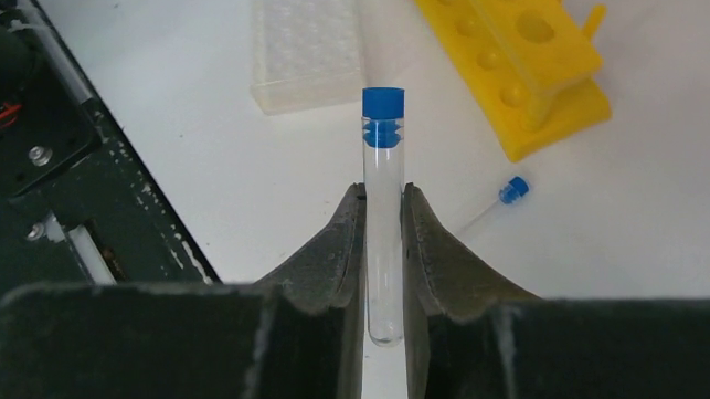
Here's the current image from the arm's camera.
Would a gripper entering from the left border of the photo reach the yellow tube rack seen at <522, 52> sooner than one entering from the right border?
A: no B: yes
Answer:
A: no
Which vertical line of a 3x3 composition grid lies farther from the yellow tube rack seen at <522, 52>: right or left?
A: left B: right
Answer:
A: left
